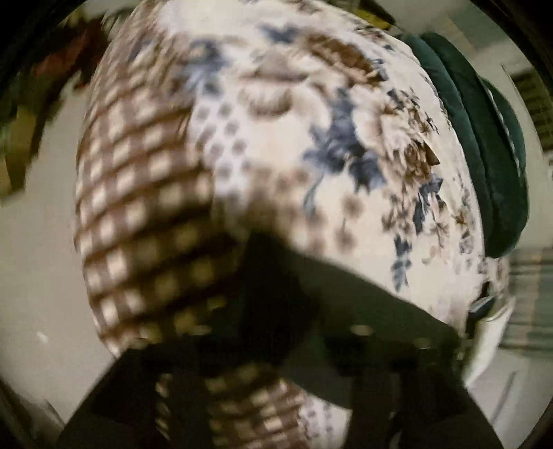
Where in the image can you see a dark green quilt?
(484, 137)

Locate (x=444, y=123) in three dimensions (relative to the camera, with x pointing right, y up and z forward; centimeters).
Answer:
(47.3, 29.7, 40.1)

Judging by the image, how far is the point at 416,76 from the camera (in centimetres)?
39.4

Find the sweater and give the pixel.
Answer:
[363, 304]

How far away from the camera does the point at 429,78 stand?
44.3 centimetres

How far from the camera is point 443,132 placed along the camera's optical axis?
1.244ft

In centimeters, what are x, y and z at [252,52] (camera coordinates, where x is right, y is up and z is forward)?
(-2.8, 21.1, 18.9)

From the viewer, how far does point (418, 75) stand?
1.330 feet

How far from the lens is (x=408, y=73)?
1.197 ft

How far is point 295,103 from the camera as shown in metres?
0.197

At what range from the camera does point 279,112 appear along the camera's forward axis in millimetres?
189

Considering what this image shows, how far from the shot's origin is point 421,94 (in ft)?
1.198
